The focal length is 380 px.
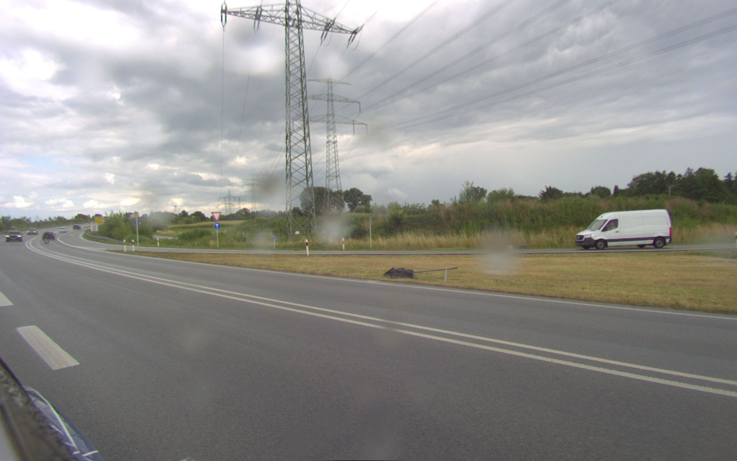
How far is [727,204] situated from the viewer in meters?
40.0

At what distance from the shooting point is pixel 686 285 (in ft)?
34.3

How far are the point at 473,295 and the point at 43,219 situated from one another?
27.4 ft

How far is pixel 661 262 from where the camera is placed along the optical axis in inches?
693

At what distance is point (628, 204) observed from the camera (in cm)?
3950

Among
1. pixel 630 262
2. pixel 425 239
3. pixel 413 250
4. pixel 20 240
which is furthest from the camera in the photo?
pixel 20 240

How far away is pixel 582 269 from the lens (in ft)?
45.9

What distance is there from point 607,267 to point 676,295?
681 centimetres

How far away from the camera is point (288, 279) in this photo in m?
13.0

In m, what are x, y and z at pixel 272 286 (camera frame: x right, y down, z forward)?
(-2.64, 1.61, 11.17)

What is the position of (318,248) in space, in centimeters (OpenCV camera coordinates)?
(-428, 181, 3720)

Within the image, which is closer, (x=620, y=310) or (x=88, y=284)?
(x=620, y=310)

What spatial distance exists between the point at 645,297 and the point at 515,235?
2708cm

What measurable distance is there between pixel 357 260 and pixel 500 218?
21222 millimetres

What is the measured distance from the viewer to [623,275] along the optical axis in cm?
1225

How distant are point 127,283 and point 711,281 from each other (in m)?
17.6

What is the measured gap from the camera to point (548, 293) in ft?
29.3

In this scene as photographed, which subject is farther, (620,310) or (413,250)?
(413,250)

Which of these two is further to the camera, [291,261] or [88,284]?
[291,261]

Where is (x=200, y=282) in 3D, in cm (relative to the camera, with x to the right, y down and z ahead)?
(-524, 169, 1241)

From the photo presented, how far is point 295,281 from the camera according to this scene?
12849 millimetres

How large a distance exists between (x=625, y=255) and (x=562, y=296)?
16420 millimetres

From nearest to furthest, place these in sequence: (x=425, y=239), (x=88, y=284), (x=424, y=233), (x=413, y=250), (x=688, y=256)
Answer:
(x=88, y=284) → (x=688, y=256) → (x=413, y=250) → (x=425, y=239) → (x=424, y=233)
